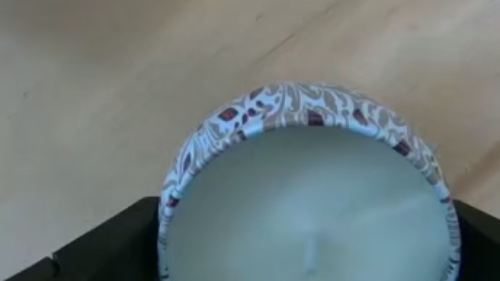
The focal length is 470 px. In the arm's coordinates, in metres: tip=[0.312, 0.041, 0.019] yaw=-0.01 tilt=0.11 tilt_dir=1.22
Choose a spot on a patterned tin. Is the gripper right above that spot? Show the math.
Patterned tin: at (308, 256)
Going straight down, the gripper lands at: (303, 218)
Gap right in the picture ≈ -0.001 m
Gap up in the picture ≈ 0.002 m
Picture right, in the arm's axes = (cos(yaw), sin(yaw)) = (cos(-0.01), sin(-0.01)) = (1.000, -0.010)
Picture up, in the arm's axes = (-sin(yaw), cos(yaw)) = (0.010, 1.000)
Move = gap right * picture right + gap up * picture up = -0.001 * (1.000, -0.010) + 0.002 * (0.010, 1.000) = (-0.001, 0.002) m
Goal = tip + move = (0.312, 0.041) + (-0.001, 0.002) = (0.311, 0.043) m
Distance to move = sqrt((-0.001)^2 + 0.002^2) = 0.002 m
Lined up (within 0.02 m)? 0.002 < 0.02, so yes
